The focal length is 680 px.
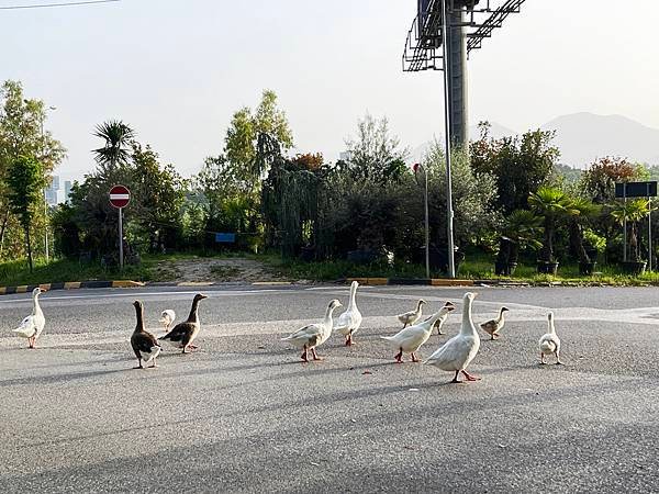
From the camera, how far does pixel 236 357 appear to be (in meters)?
9.41

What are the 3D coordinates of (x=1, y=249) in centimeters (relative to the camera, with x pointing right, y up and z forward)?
(-1832, -15, 3781)

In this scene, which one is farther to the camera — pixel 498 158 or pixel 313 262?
pixel 498 158

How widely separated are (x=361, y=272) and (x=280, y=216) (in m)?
5.05

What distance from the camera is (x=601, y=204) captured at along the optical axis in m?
24.8

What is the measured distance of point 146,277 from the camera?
22.9 meters

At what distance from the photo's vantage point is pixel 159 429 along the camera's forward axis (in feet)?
19.3

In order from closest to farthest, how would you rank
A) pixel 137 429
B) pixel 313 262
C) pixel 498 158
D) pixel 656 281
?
pixel 137 429, pixel 656 281, pixel 313 262, pixel 498 158

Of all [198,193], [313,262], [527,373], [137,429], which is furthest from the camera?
[198,193]

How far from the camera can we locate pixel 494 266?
2278 cm

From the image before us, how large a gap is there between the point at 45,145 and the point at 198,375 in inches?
1279

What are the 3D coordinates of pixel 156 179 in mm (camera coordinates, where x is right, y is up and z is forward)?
(-7907, 3088, 30938)

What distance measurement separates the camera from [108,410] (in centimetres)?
660

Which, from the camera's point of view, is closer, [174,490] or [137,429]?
[174,490]

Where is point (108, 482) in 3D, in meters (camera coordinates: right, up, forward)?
(-1.52, -1.62, 4.66)

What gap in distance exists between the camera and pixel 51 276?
2458 cm

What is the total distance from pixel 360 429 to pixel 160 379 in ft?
10.6

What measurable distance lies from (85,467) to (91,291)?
15.8 m

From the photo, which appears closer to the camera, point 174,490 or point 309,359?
point 174,490

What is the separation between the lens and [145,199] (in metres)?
28.5

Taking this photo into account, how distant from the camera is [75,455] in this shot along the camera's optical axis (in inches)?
207

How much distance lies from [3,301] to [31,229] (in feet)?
55.8

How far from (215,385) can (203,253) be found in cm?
2291
